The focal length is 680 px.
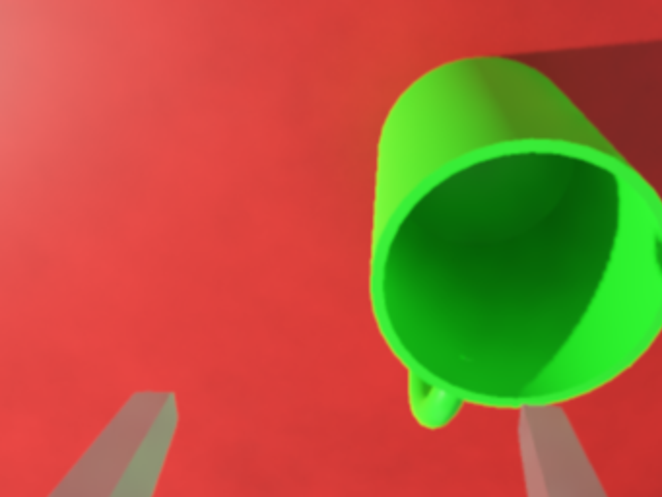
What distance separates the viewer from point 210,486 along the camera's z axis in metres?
0.344

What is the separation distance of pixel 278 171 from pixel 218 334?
0.083 m

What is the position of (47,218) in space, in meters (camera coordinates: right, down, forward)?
(-0.116, -0.013, 0.284)

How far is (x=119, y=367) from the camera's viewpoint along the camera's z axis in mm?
316

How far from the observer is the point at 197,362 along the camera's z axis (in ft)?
1.020

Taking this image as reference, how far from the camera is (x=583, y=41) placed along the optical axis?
0.233 metres

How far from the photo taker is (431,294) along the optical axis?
22.4cm

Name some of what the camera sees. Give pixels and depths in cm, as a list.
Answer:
- mug [511, 243]: 26.2 cm

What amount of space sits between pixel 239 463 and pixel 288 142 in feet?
0.542

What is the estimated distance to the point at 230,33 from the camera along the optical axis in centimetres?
24.3

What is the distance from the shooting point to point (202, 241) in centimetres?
28.3

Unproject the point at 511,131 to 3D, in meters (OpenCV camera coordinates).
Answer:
(0.043, -0.028, 0.159)

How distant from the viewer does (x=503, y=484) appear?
0.329 meters
